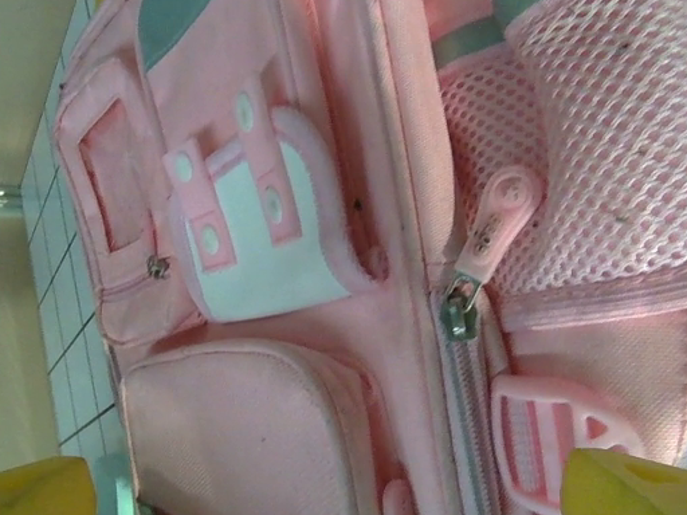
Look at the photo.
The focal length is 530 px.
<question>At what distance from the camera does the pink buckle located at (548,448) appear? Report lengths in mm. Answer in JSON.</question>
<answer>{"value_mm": 130}</answer>
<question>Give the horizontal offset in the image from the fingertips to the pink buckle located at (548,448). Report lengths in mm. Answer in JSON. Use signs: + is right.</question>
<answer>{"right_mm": 56}</answer>
